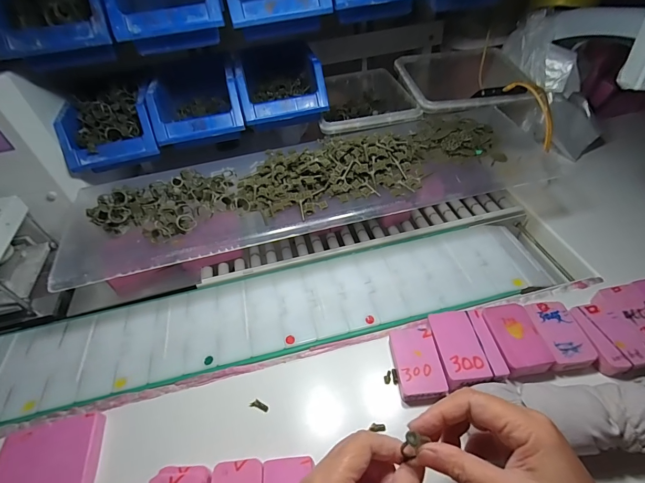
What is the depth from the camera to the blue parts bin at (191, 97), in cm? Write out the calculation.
Edge pixels: (146, 107), (237, 93)
Physical size parallel to the image plane ≈ 14.2 cm
Size in the image = √((237 - 146)² + (107 - 93)²) = 92 px
Focal length ≈ 340 px
Depth = focal length · physical size / size in the image = 340 · 14.2 / 92 = 52.5 cm
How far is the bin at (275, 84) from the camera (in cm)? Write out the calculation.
Edge pixels: (237, 91), (323, 74)
Physical size parallel to the image plane ≈ 13.6 cm
Size in the image = √((323 - 237)² + (91 - 74)²) = 88 px
Depth = focal length · physical size / size in the image = 340 · 13.6 / 88 = 52.5 cm
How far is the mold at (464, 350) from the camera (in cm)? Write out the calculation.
Edge pixels: (449, 311), (472, 384)
Physical size parallel to the image plane ≈ 8.1 cm
Size in the image = √((472 - 449)² + (384 - 311)²) = 77 px
Depth = focal length · physical size / size in the image = 340 · 8.1 / 77 = 35.8 cm
